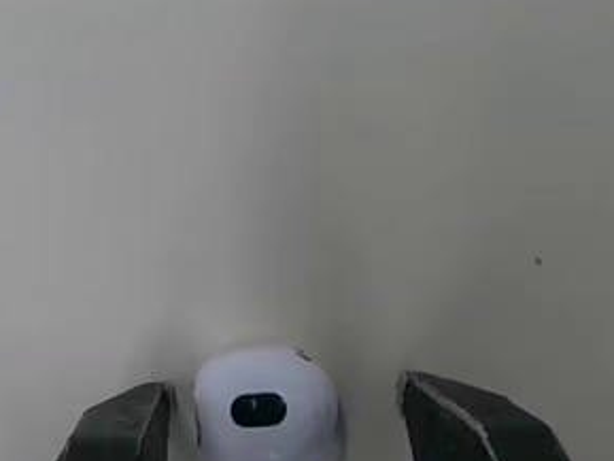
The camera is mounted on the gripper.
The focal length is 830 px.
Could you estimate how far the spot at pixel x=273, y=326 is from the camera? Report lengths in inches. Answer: The camera is 4.1 in from the spot at pixel x=273, y=326.
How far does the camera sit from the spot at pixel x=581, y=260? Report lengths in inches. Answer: The spot at pixel x=581, y=260 sits about 4.2 in away.
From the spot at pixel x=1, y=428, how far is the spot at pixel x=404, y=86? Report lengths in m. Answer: I'd say 0.066 m.
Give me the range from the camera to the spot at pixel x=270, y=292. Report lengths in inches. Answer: It's about 4.0 in away.
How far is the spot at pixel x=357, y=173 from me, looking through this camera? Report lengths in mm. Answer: 103 mm.
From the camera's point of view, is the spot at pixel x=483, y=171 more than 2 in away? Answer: Yep.
